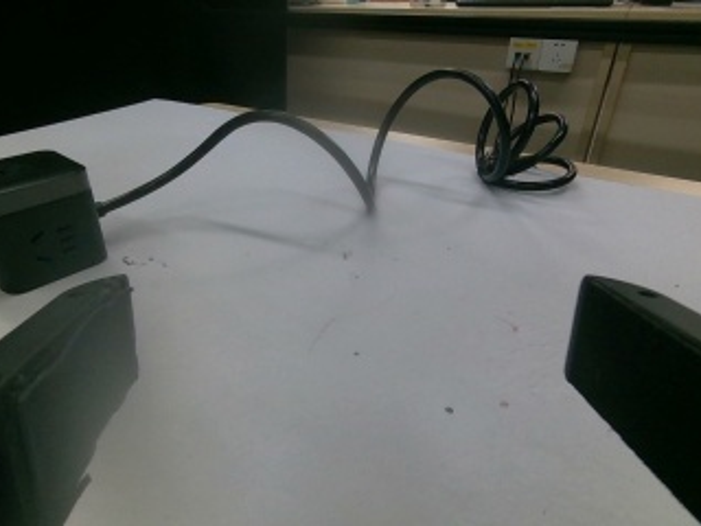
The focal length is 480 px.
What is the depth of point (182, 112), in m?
0.59
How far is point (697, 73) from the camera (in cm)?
111.8
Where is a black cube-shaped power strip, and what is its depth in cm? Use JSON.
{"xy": [23, 193], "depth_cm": 23.5}
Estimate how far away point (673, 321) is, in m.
0.07
